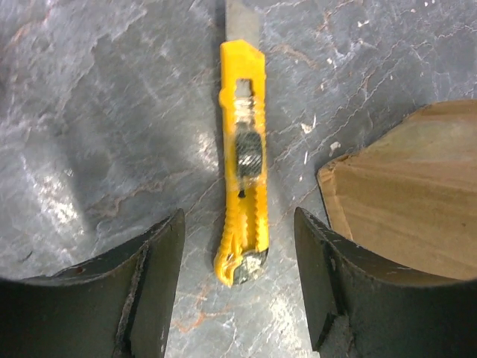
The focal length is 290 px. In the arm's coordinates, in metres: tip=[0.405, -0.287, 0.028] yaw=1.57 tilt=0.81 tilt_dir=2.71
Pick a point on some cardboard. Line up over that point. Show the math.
Cardboard: at (401, 197)
Where the gripper would land: (233, 214)
Error right in the picture ≈ 0.063 m
Error up in the picture ≈ 0.013 m
Picture right, in the arm's axes = (cos(yaw), sin(yaw)) = (cos(1.57), sin(1.57)) = (0.001, 1.000)
Picture up, in the arm's axes = (-sin(yaw), cos(yaw)) = (-1.000, 0.001)
Move = error right × picture right + error up × picture up = 0.063 × (0.001, 1.000) + 0.013 × (-1.000, 0.001) = (-0.013, 0.063) m
New position = tip + move = (0.405, -0.287) + (-0.013, 0.063) = (0.392, -0.224) m
Length of the move = √((-0.013)² + 0.063²) = 0.064 m
Lined up to begin with (within 0.02 m)? 0.064 ≥ 0.02, so no
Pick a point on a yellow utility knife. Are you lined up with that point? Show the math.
Yellow utility knife: at (241, 257)
Where the gripper would land: (233, 214)
Error right in the picture ≈ 0.004 m
Error up in the picture ≈ -0.025 m
Picture right, in the arm's axes = (cos(yaw), sin(yaw)) = (cos(1.57), sin(1.57)) = (0.001, 1.000)
Picture up, in the arm's axes = (-sin(yaw), cos(yaw)) = (-1.000, 0.001)
Move = error right × picture right + error up × picture up = 0.004 × (0.001, 1.000) + (-0.025) × (-1.000, 0.001) = (0.025, 0.004) m
New position = tip + move = (0.405, -0.287) + (0.025, 0.004) = (0.430, -0.283) m
Length of the move = √(0.025² + 0.004²) = 0.025 m
Lined up (within 0.02 m)? 0.025 ≥ 0.02, so no
